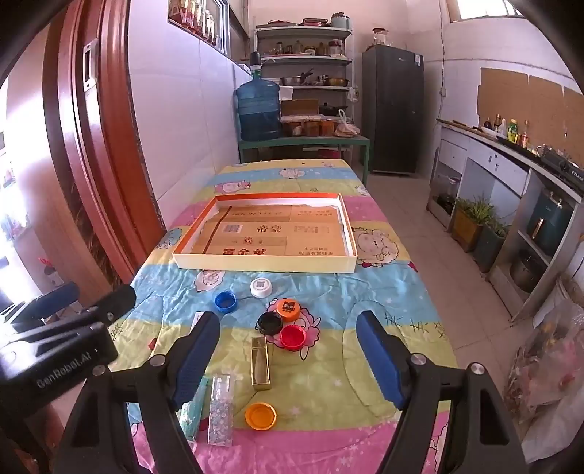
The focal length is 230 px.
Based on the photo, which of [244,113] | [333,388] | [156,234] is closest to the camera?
[333,388]

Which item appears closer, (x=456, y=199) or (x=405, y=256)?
(x=405, y=256)

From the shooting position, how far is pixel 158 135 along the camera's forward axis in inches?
15.91

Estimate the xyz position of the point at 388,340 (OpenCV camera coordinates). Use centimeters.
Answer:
(4.3, 3.7, 8.5)

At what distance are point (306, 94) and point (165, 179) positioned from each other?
228.4cm

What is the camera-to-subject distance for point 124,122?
0.910 feet

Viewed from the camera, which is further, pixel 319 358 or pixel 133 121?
pixel 133 121

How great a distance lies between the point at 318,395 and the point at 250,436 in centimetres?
8.2

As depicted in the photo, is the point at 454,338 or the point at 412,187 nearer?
the point at 454,338

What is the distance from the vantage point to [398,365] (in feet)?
0.231

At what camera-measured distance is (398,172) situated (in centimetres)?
219.8

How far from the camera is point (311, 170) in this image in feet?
2.409

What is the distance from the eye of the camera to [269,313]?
0.275 m

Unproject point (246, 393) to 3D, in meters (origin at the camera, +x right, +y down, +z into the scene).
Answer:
(-0.046, 0.147, 0.201)

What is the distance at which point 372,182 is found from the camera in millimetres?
2042

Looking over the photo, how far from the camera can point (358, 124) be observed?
215.5 centimetres

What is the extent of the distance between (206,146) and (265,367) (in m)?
0.763

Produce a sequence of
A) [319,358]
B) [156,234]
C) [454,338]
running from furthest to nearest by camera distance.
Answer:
[454,338] → [156,234] → [319,358]

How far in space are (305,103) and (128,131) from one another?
1232mm

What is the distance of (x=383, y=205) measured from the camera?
5.368 feet

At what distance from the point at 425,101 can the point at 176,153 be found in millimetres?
2639

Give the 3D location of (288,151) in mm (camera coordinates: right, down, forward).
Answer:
(-11, -967, 1941)

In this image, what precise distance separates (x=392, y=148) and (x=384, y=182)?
43.1 centimetres
